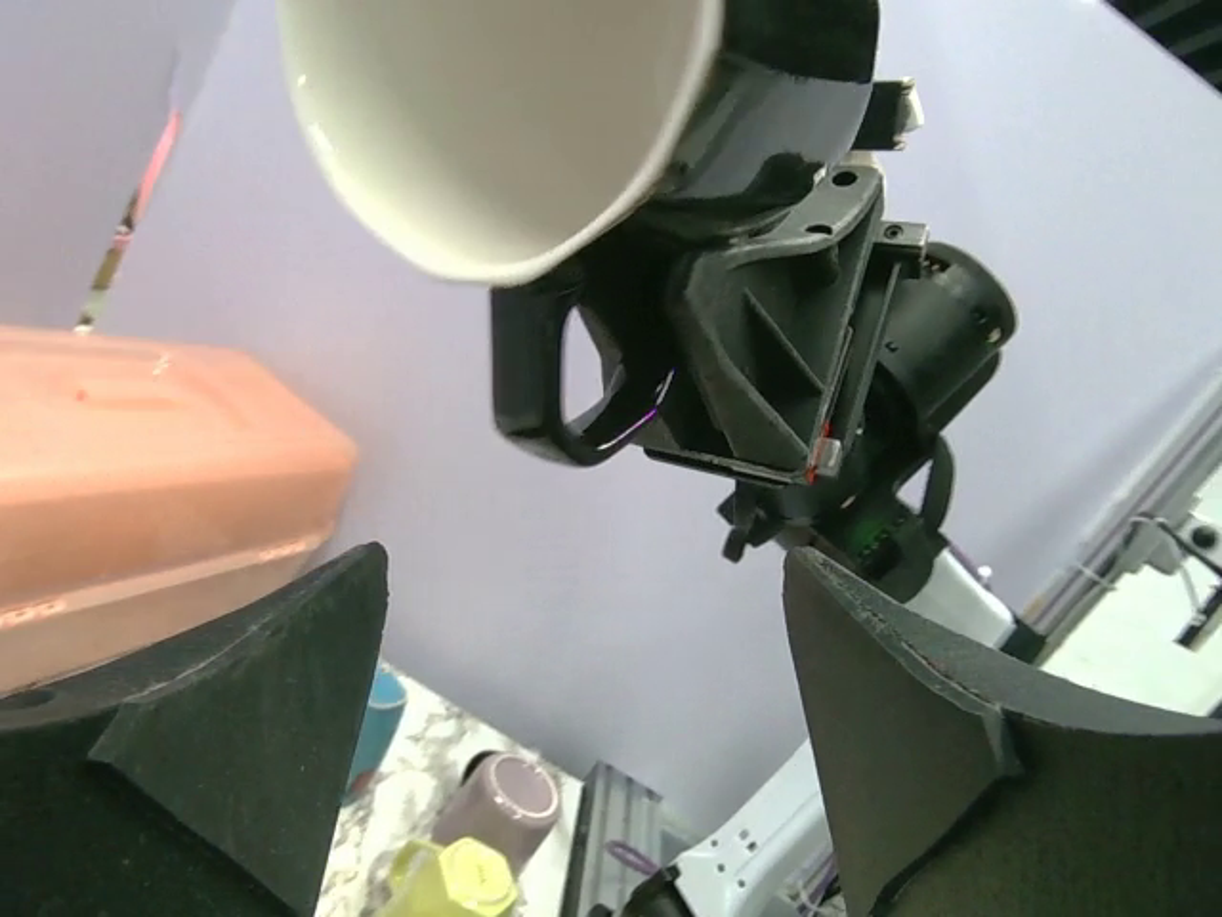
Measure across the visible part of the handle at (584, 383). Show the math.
Real size ~ 3.6 cm
Edges: (582, 275), (587, 464)
Size in pixels = sqrt((587 - 582)**2 + (464 - 275)**2) = 189 px
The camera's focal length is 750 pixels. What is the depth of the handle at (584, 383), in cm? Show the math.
Depth = focal length * real size / size in pixels = 750 * 3.6 / 189 = 14.3 cm
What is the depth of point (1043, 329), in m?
0.738
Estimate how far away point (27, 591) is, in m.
0.491
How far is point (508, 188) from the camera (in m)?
0.117
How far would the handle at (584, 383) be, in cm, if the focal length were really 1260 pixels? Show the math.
Depth = focal length * real size / size in pixels = 1260 * 3.6 / 189 = 24.0 cm
